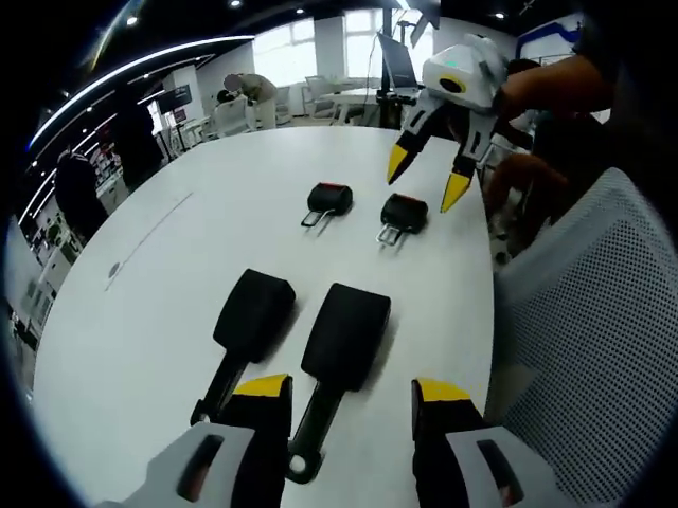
depth difference (point x=236, y=206 farther than point x=485, y=242): 0.07m
depth difference (point x=221, y=107 farther than point x=484, y=241): 1.72m
depth difference (point x=233, y=255 farther than point x=420, y=331): 0.07m
point x=408, y=331 distance from lens: 0.18m
dist point x=233, y=255 to point x=408, y=331: 0.22m
real distance point x=236, y=206 to point x=221, y=107: 2.97m
spatial distance point x=420, y=331 to point x=485, y=242: 0.16m
